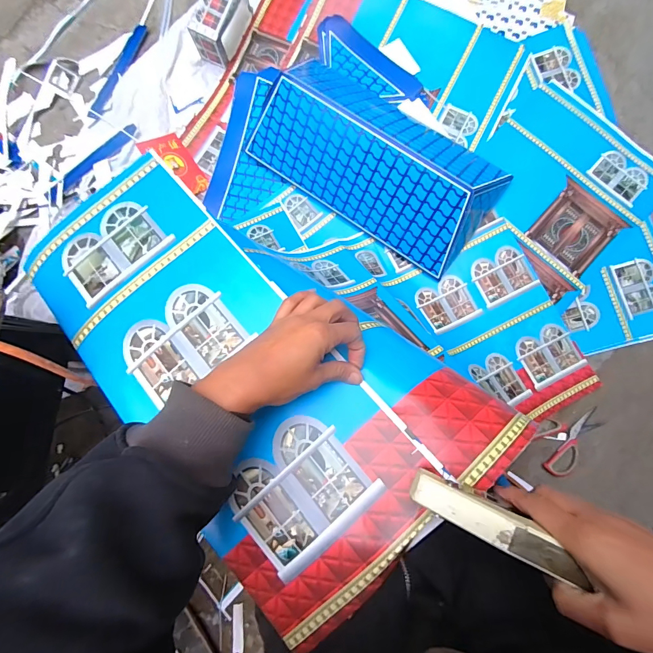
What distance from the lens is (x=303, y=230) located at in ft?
2.629

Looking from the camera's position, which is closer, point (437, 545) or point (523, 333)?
point (437, 545)

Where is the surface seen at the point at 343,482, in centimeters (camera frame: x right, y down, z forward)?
(1.6, 14.3, 33.3)

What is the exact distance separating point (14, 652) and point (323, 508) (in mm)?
208

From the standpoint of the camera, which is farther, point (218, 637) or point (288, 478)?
point (218, 637)

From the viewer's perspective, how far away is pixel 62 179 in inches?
34.69

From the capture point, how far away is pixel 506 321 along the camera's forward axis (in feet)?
2.401

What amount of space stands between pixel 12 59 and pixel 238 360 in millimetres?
1224

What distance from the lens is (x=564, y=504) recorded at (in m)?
0.275

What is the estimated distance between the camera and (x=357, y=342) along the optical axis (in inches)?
13.82

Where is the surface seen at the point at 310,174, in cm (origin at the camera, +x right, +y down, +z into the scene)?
(-3.3, -32.7, 77.1)

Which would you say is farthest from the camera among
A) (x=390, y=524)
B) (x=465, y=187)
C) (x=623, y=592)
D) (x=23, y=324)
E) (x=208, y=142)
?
(x=208, y=142)

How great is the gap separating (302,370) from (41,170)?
3.352 feet

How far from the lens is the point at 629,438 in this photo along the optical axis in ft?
2.264

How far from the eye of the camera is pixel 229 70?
86.9 centimetres

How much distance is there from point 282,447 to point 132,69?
1.032 m

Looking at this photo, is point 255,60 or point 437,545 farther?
point 255,60

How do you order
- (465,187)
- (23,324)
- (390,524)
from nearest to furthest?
(390,524) → (23,324) → (465,187)

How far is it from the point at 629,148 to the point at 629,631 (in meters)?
0.897

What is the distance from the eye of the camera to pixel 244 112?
0.846 metres

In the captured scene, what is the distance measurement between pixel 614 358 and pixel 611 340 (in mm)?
36

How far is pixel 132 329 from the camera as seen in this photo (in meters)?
0.395

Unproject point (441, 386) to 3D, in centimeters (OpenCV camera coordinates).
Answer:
(11.5, 5.9, 35.4)
